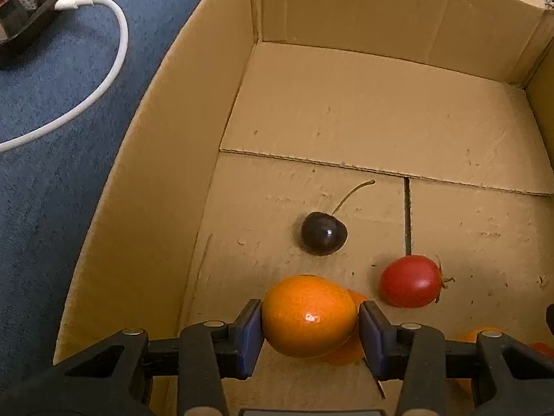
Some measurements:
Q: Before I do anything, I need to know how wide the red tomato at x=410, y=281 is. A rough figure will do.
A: 4 cm
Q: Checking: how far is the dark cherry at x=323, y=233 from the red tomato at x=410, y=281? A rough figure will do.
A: 6 cm
